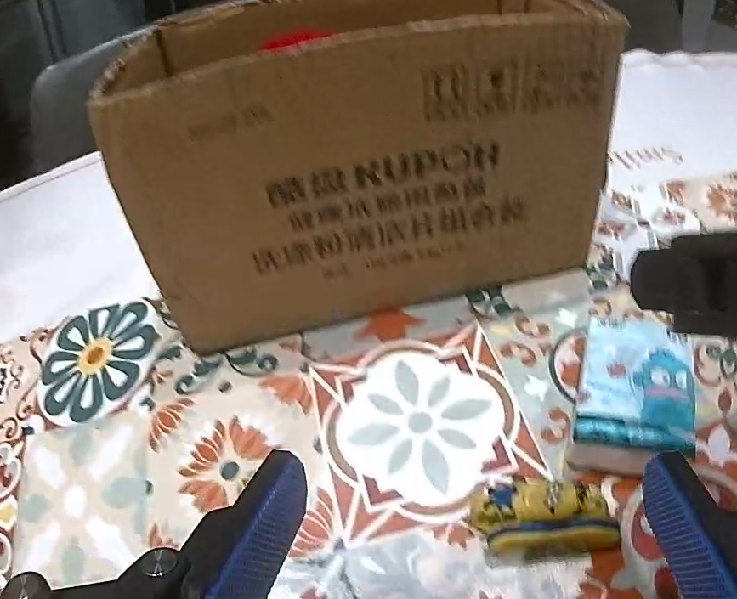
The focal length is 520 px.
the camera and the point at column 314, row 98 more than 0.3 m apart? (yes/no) No
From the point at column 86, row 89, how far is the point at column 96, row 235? 0.253 m
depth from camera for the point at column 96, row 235 0.398 m
